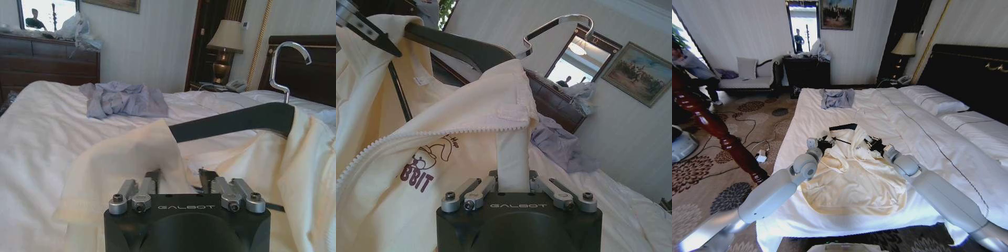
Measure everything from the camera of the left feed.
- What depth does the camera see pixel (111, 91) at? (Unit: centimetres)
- 104.1 centimetres.
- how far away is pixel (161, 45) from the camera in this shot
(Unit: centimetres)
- 328.5 centimetres.
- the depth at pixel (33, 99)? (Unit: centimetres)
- 98.3 centimetres.
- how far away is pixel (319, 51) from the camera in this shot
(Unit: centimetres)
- 164.0 centimetres.
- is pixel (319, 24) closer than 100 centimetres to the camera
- No.
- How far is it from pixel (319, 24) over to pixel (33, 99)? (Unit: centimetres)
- 212.4 centimetres.
